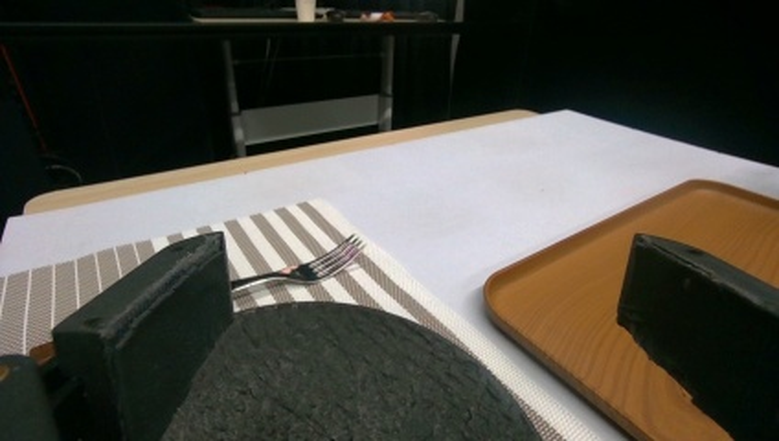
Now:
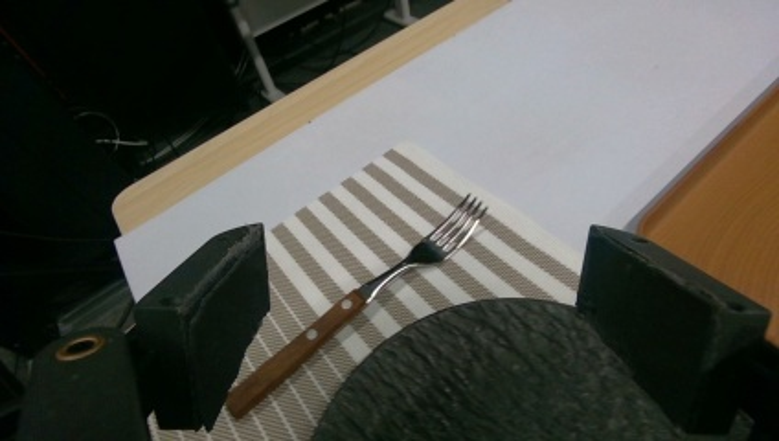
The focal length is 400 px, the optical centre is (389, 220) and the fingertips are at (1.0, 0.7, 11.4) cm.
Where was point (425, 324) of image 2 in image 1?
[262, 309]
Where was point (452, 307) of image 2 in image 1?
[293, 302]
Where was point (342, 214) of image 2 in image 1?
[238, 235]
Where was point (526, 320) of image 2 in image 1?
[349, 315]
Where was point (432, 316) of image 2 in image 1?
[271, 306]
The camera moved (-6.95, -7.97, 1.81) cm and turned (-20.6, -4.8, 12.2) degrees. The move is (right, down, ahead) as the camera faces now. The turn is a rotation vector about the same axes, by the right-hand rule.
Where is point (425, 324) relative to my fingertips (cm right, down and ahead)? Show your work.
Same point in image 1: (262, 309)
Lens distortion: small
Corrected for the turn = (262, 309) rotated by (20.6, 4.8, -12.2) degrees = (306, 184)
Parallax in y = 184 − 324 = -140 px
Pixels from centre = 184 − 220 = -36 px
Depth = (focal length × move down − pixels from centre × move ahead) ÷ parallax = (400 × (-7.97) − (-36) × 1.81) ÷ (-140) = (-3188 − (-65.16)) ÷ (-140) = -3122.84 ÷ (-140) = 22.3 cm
Right of the camera = (x − centre x) × depth ÷ focal length = (425 − 389) × 22.3 ÷ 400 = 2.0 cm
Down from the camera = (y − centre y) × depth ÷ focal length = (324 − 220) × 22.3 ÷ 400 = 5.8 cm
Offset = (right, down, depth) − fingertips = (2.0, 5.8, 22.3) − (1.0, 0.7, 11.4) = (1.0, 5.1, 10.9) cm
Is that point where the fingertips would close? no
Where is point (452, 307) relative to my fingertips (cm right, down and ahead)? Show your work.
Same point in image 1: (293, 302)
Lens distortion: small
Corrected for the turn = (293, 302) rotated by (20.6, 4.8, -12.2) degrees = (333, 172)
Parallax in y = 172 − 307 = -135 px
Pixels from centre = 172 − 220 = -48 px
Depth = (focal length × move down − pixels from centre × move ahead) ÷ parallax = (400 × (-7.97) − (-48) × 1.81) ÷ (-135) = (-3188 − (-86.88)) ÷ (-135) = -3101.12 ÷ (-135) = 23.0 cm
Right of the camera = (x − centre x) × depth ÷ focal length = (452 − 389) × 23.0 ÷ 400 = 3.6 cm
Down from the camera = (y − centre y) × depth ÷ focal length = (307 − 220) × 23.0 ÷ 400 = 5.0 cm
Offset = (right, down, depth) − fingertips = (3.6, 5.0, 23.0) − (1.0, 0.7, 11.4) = (2.6, 4.3, 11.6) cm
Is that point where the fingertips would close? no
